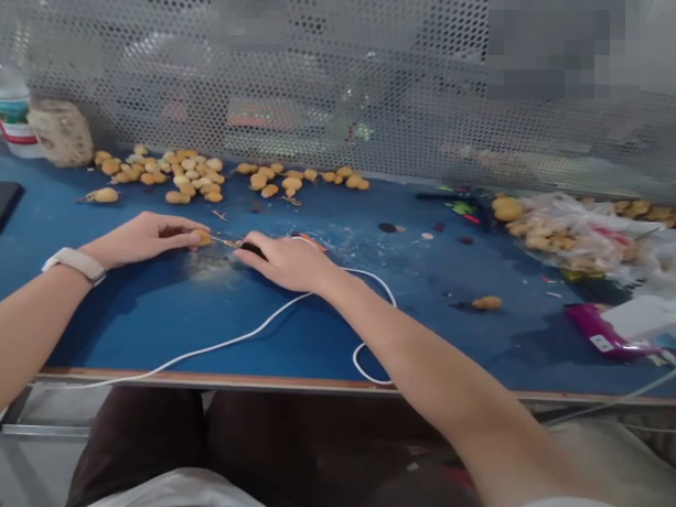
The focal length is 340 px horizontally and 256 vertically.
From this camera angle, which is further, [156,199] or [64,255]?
[156,199]

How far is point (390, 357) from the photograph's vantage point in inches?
14.92

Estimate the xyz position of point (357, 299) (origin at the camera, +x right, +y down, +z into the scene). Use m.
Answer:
(0.021, 0.069, 0.406)

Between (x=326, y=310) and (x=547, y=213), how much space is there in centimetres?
53.1

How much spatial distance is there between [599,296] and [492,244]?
182 millimetres

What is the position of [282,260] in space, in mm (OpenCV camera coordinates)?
(-67, 11, 418)

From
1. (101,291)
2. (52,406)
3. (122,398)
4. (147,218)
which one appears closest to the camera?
(101,291)

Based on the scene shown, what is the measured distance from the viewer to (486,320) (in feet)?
1.767

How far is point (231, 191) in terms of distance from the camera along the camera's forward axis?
61.0cm

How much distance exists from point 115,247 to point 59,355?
0.557 ft

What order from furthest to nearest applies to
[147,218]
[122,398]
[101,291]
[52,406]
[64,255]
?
[52,406] > [122,398] > [147,218] > [101,291] > [64,255]

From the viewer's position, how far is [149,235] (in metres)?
0.389

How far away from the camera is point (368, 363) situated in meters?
0.393

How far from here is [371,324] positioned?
396 millimetres

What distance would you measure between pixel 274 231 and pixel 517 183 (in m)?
0.707

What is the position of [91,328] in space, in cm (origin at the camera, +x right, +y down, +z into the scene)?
(-26.6, 10.6, 31.2)

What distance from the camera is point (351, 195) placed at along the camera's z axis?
2.371 feet

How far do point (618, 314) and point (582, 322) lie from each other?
0.130 ft

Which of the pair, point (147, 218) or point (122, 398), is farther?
point (122, 398)

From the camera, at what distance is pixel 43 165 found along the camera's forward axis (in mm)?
522

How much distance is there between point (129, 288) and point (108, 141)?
1.478 feet

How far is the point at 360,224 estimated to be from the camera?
64.1 centimetres

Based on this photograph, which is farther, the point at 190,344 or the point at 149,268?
the point at 149,268
